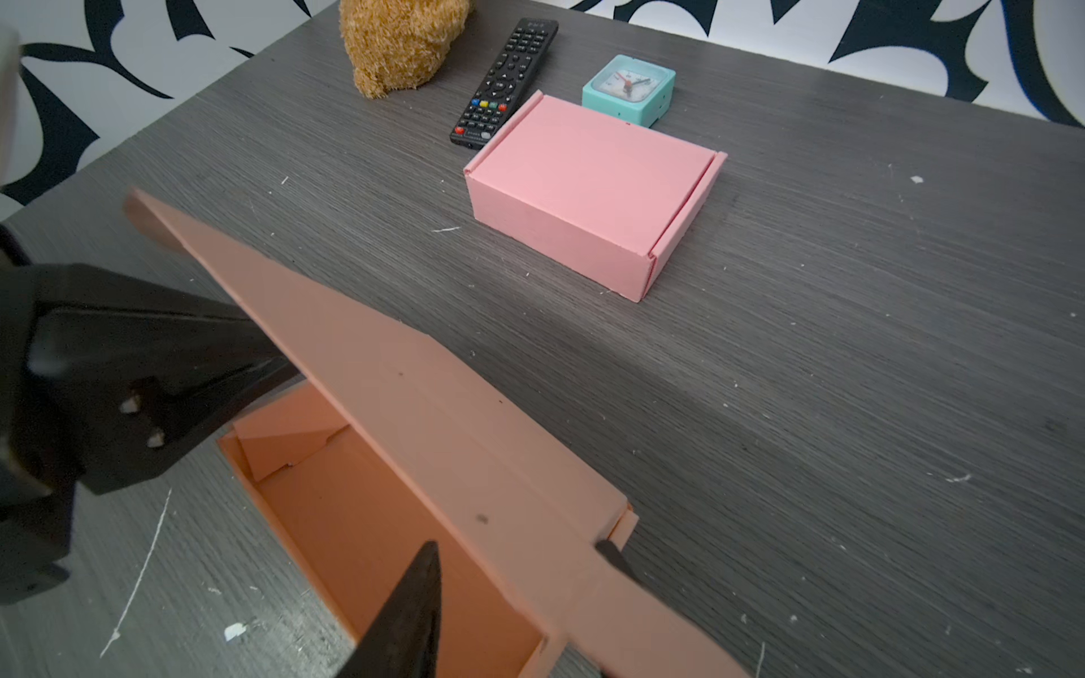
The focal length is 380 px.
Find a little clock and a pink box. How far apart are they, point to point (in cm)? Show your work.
Little clock: at (630, 90), depth ≈ 32.5 cm
Pink box: at (585, 185), depth ≈ 25.9 cm
Offset across the image ≈ 11.3 cm
Depth offset = 32.5 − 25.9 = 6.6 cm
Total distance = √(offset across the image² + depth offset²) = √(11.3² + 6.6²) = 13.1 cm
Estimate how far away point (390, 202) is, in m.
0.337
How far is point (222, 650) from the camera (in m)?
0.195
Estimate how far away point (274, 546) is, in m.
0.215
